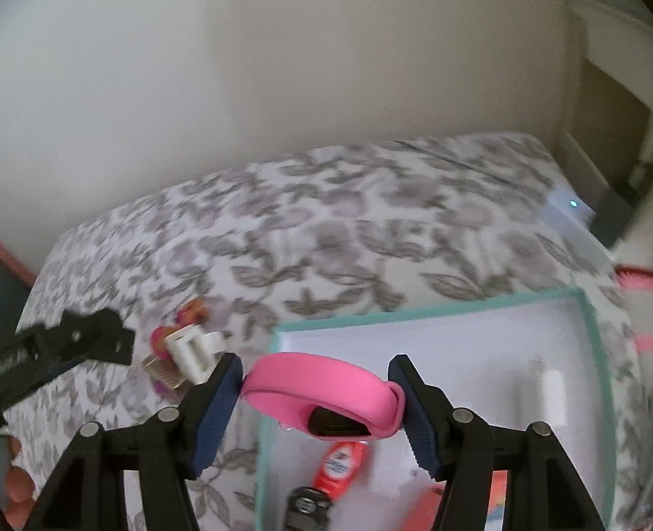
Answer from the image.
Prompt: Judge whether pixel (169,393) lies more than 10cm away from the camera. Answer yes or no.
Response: yes

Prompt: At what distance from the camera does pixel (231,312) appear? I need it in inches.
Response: approximately 11.9in

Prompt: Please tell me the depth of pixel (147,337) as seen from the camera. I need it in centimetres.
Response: approximately 31.1cm

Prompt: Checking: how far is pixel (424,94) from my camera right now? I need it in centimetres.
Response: approximately 38.3cm

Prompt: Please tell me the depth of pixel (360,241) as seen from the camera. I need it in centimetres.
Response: approximately 30.8cm

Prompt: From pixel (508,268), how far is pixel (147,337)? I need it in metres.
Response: approximately 0.427m

